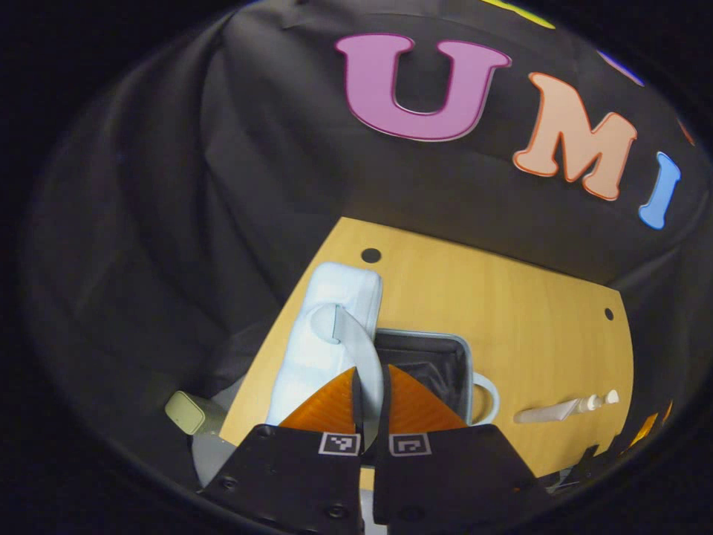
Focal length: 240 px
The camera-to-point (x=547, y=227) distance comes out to forty-five centimetres.
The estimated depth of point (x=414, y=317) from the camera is forty-nine centimetres.
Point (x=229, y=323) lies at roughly ninety-one centimetres from the camera.
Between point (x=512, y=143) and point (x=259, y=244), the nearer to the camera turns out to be point (x=512, y=143).
